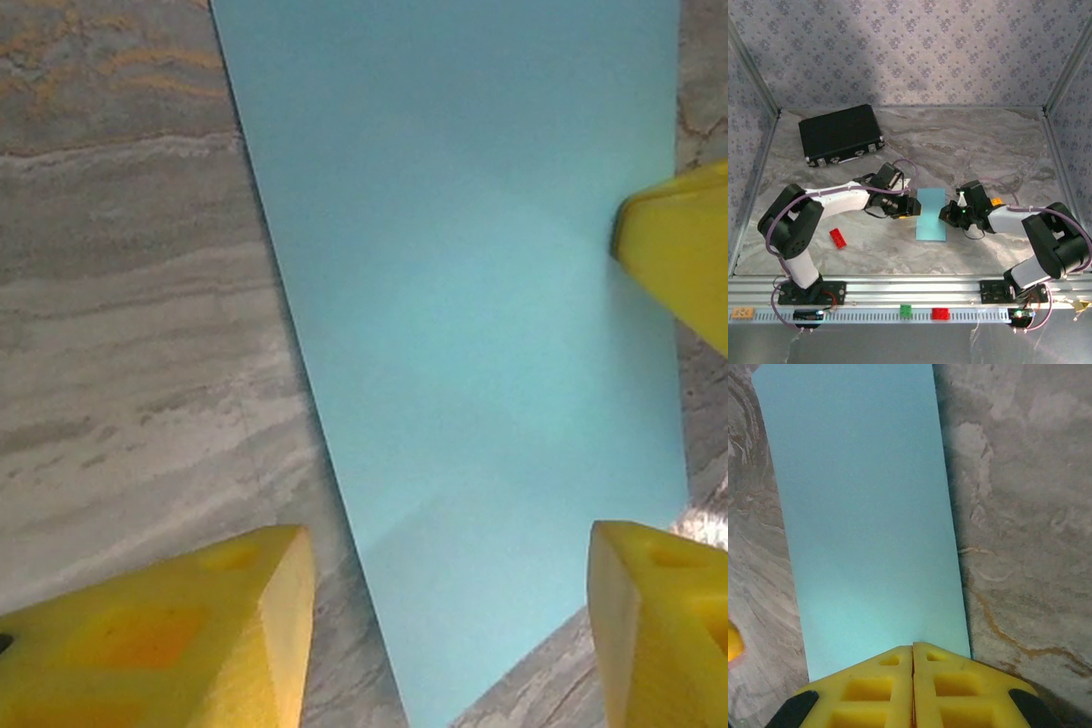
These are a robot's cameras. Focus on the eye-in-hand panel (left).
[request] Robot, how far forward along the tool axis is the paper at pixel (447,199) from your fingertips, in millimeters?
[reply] About 53 mm along the axis.
